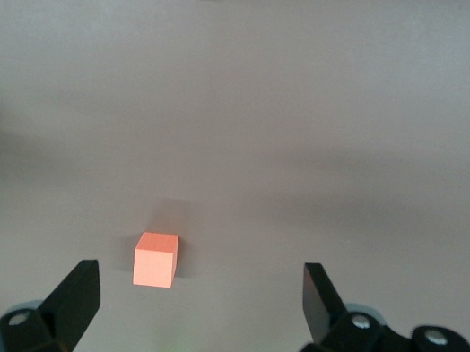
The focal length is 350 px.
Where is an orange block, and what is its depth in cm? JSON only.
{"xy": [156, 249], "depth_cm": 55.1}
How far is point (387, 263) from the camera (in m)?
0.61
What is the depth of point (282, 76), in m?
0.54
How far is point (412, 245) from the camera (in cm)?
60.0
